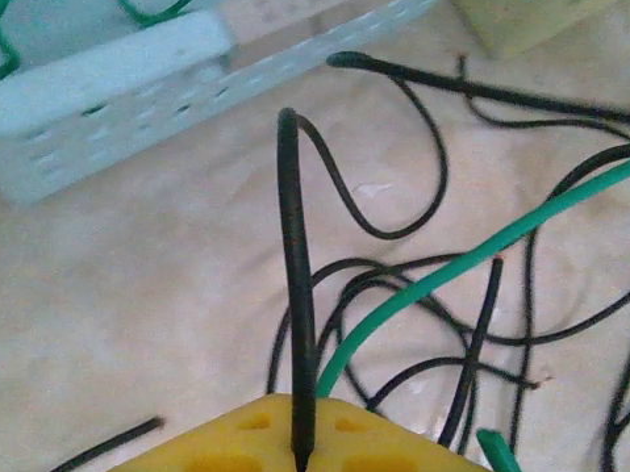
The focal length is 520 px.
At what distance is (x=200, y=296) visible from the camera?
177 mm

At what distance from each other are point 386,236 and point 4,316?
5.34 inches

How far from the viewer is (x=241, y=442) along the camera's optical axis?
7.4 centimetres

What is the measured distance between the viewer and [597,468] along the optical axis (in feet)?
0.70

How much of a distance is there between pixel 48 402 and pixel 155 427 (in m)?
0.03

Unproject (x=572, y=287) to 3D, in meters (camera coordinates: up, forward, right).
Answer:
(-0.023, 0.233, 0.114)

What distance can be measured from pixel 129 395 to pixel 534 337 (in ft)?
0.53

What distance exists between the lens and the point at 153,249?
0.18 metres

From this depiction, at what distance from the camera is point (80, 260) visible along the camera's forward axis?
0.548 feet

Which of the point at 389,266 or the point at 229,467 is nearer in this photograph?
the point at 229,467

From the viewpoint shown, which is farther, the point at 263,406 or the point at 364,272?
the point at 364,272

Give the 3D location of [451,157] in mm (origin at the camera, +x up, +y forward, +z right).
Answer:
(34, 228, 59)

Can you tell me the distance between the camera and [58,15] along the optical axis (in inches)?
7.09

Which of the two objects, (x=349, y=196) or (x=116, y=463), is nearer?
(x=116, y=463)

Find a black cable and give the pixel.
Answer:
(296, 313)

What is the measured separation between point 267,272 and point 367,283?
38 millimetres

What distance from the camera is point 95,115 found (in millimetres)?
128

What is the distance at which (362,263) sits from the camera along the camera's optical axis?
198 mm
